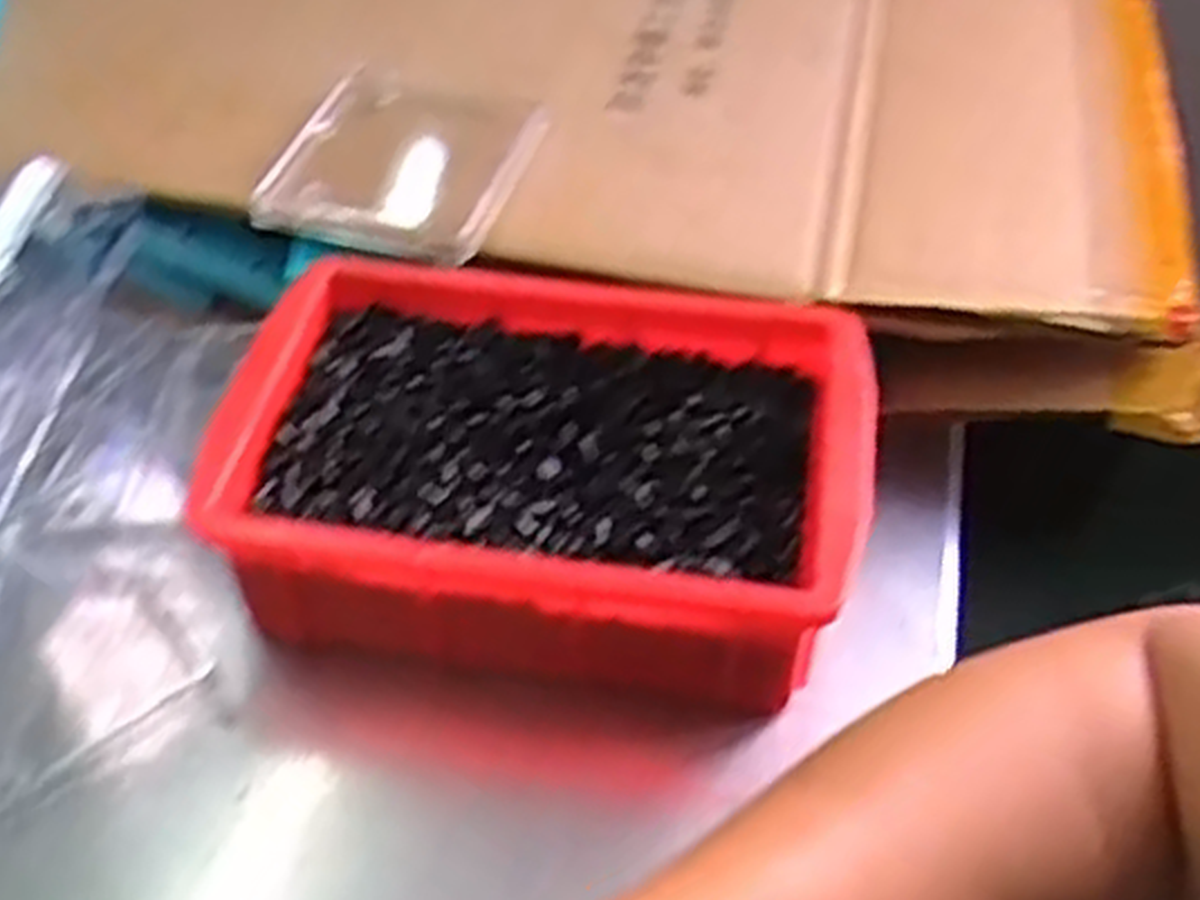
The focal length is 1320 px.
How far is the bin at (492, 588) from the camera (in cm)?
44.2
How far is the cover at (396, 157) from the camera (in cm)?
51.5
